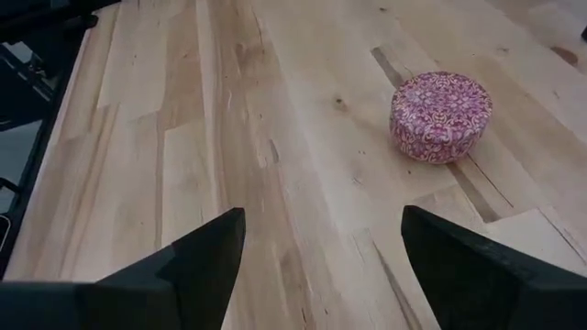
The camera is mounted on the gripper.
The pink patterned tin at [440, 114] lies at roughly 19.0 cm from the camera.
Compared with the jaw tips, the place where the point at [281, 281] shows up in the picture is lower.
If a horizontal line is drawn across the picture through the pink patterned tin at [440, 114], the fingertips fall below it.
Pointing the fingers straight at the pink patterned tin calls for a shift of 8.2 cm right and 2.1 cm up.
